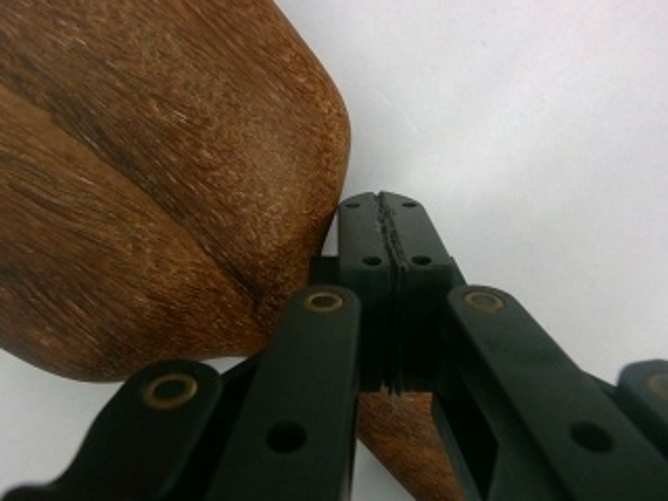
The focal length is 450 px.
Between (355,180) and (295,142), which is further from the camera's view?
(355,180)

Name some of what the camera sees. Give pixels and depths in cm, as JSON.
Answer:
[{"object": "brush", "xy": [111, 188], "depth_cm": 7.2}]

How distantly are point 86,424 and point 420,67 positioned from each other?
0.428ft

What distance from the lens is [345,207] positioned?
0.326ft

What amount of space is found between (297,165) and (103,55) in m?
0.03

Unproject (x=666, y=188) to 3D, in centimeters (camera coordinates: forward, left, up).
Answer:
(12.9, -9.7, 1.8)

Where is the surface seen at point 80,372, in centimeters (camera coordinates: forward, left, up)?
(7.9, 4.4, -2.1)

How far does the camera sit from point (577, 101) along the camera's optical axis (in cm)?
12.2

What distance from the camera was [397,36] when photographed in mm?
115

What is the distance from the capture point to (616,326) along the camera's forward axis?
134 millimetres

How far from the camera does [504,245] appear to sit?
0.13 m

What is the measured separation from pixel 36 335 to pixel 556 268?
5.02 inches

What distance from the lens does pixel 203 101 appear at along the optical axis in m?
0.07

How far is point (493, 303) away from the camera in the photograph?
2.92 inches

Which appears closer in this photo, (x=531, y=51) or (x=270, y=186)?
(x=270, y=186)

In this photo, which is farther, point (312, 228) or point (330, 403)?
point (312, 228)

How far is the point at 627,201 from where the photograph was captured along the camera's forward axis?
128 millimetres
